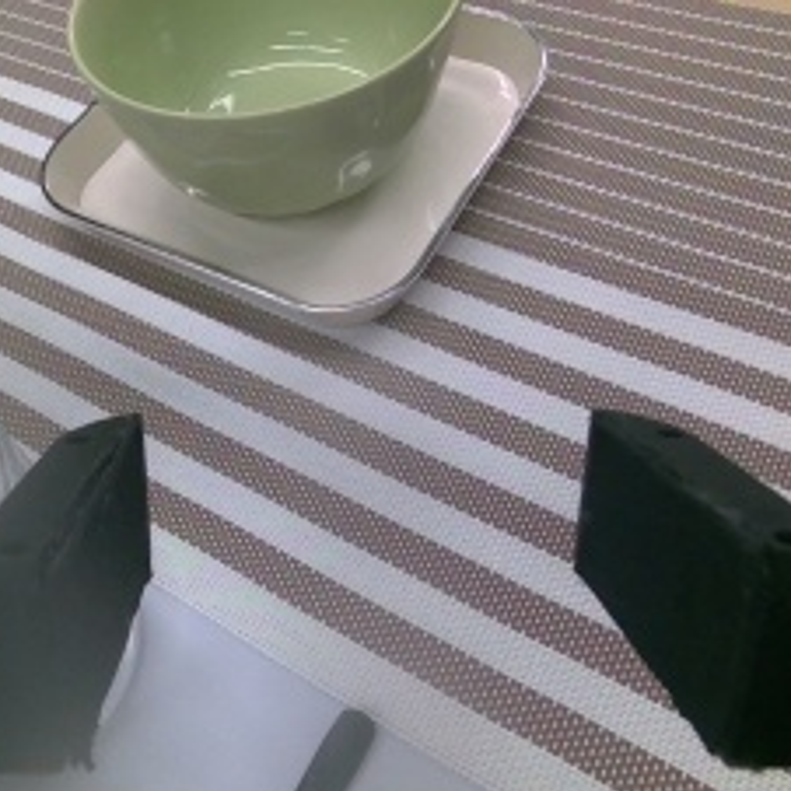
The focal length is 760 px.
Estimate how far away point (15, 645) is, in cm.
6.7
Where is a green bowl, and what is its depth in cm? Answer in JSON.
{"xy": [222, 117], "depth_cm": 20.1}
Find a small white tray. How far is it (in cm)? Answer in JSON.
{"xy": [330, 264], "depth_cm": 25.5}
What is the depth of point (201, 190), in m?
0.241
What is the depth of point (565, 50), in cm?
29.6
